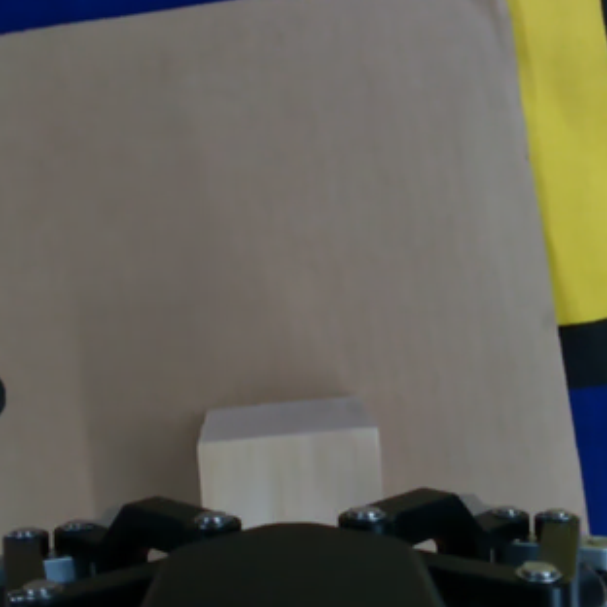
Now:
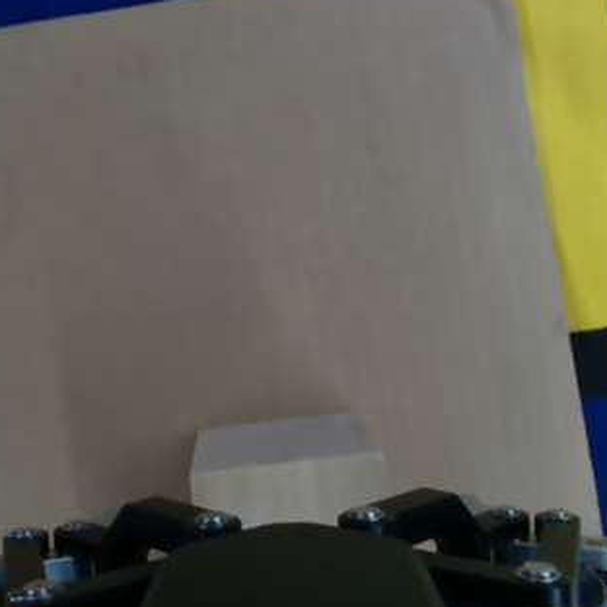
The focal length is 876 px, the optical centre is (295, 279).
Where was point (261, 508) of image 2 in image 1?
[263, 484]
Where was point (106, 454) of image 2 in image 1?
[119, 431]
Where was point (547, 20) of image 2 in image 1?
[542, 30]
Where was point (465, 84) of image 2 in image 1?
[464, 89]
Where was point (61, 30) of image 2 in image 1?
[85, 32]
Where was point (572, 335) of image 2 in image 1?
[561, 328]
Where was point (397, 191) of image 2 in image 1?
[398, 189]
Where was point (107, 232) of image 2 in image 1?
[125, 222]
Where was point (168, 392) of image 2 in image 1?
[178, 374]
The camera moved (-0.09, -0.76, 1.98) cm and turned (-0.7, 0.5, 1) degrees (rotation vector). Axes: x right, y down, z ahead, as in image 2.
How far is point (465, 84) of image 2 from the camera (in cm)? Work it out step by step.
Match in image 1: (464, 89)
Lens distortion: small
Corrected for the turn = (464, 89) rotated by (0.7, -0.5, -1) degrees = (453, 75)
Disparity in x = 453 - 465 = -12 px
Pixels from centre = 453 - 295 = 158 px
Depth = (focal length · move right - pixels from centre · move ahead) / disparity = (876 · (-0.09) - 158 · 1.98) / (-12) = (-78.84 - 312.84) / (-12) = -391.68 / (-12) = 32.6 cm
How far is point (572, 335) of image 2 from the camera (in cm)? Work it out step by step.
Match in image 1: (561, 328)
Lens distortion: small
Corrected for the turn = (561, 328) rotated by (0.7, -0.5, -1) degrees = (553, 313)
Disparity in y = 313 - 335 = -22 px
Pixels from centre = 313 - 279 = 34 px
Depth = (focal length · move down - pixels from centre · move ahead) / disparity = (876 · (-0.76) - 34 · 1.98) / (-22) = (-665.76 - 67.32) / (-22) = -733.08 / (-22) = 33.3 cm
